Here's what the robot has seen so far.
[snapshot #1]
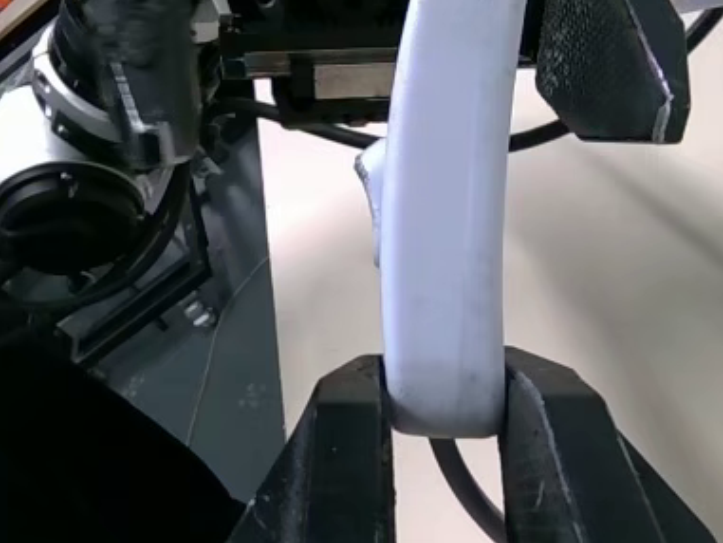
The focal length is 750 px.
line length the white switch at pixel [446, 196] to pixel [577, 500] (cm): 4
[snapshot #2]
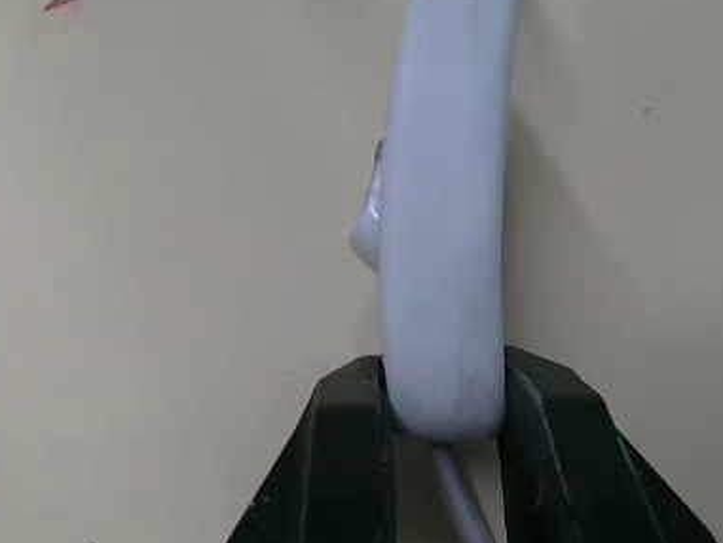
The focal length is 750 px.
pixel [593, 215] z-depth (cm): 12
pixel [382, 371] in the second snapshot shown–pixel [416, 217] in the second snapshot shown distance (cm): 2
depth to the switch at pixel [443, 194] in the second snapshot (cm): 9
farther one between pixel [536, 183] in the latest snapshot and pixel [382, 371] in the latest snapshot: pixel [536, 183] in the latest snapshot
